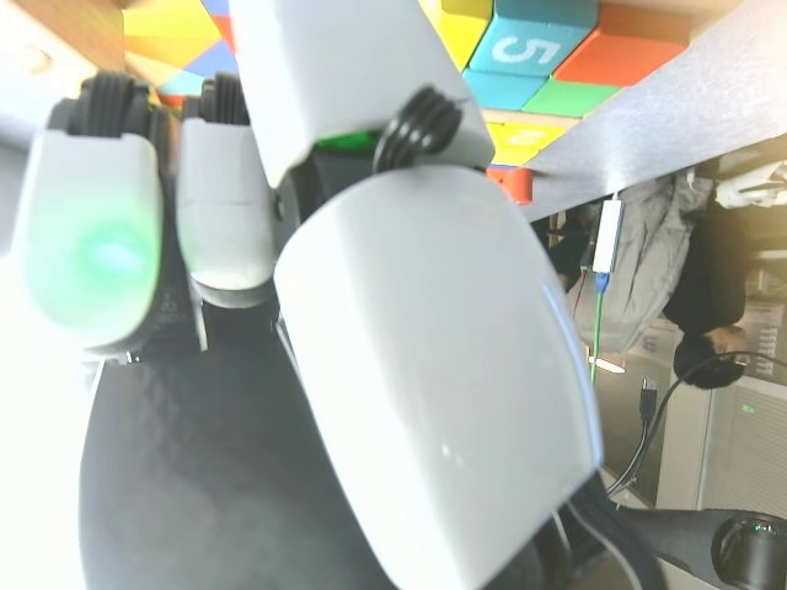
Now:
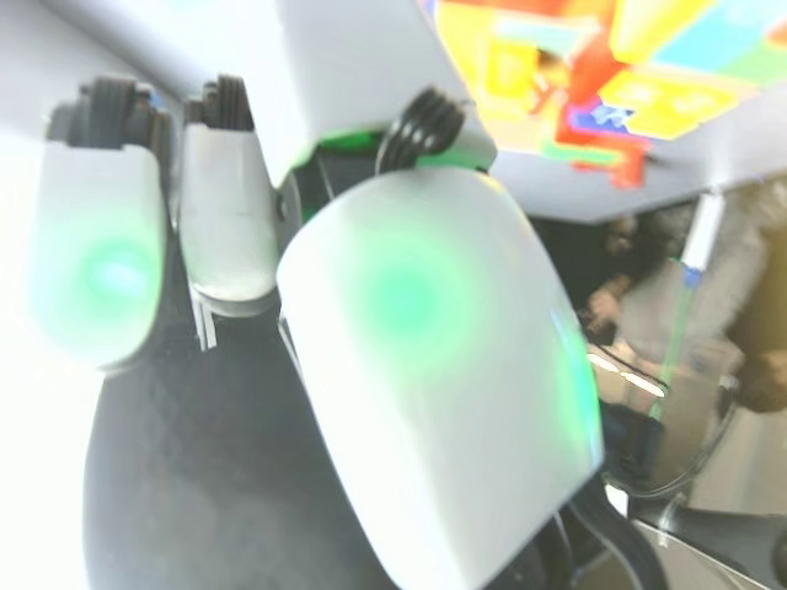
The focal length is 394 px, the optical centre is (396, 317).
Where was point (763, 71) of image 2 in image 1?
[574, 110]
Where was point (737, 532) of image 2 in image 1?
[674, 528]
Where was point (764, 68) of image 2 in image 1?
[573, 107]
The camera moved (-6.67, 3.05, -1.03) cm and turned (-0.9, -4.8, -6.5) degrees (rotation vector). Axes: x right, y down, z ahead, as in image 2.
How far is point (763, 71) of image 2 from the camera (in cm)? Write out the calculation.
In image 1: (574, 110)
Lens distortion: too large to triangulate
Depth ≈ 16.0 cm
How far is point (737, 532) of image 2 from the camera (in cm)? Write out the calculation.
In image 1: (674, 528)
Lens distortion: too large to triangulate
Depth ≈ 44.7 cm
